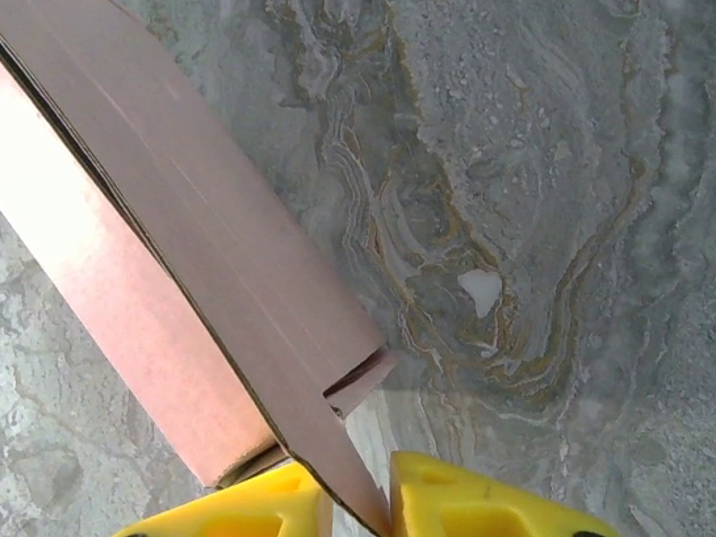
Tell me the distance from the viewpoint to the point at (x=326, y=16). Roughly is fine. -> 269 mm.
please estimate depth for the point at (x=354, y=469)
Roughly is fine. -> 94 mm.
Could you estimate how far the point at (x=92, y=189) is from the camera? Roughly is fine. -> 101 mm.
